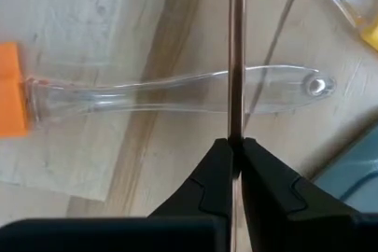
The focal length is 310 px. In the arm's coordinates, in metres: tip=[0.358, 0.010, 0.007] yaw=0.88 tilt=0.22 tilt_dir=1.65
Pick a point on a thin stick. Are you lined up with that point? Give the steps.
Thin stick: pixel (236, 120)
Going straight down, the gripper lands at: (232, 141)
Gap right in the picture: about 0.000 m
Gap up in the picture: about 0.011 m
Picture right, in the arm's axes = (cos(yaw), sin(yaw)) = (cos(0.88), sin(0.88)) = (0.637, 0.771)
Picture up, in the arm's axes = (-sin(yaw), cos(yaw)) = (-0.771, 0.637)
Move = gap right * picture right + gap up * picture up = 0.000 * (0.637, 0.771) + 0.011 * (-0.771, 0.637) = (-0.008, 0.007) m
New position = tip + move = (0.358, 0.010) + (-0.008, 0.007) = (0.350, 0.017) m
Distance to move = sqrt((-0.008)^2 + 0.007^2) = 0.011 m
Lined up (within 0.02 m)? 0.011 < 0.02, so yes
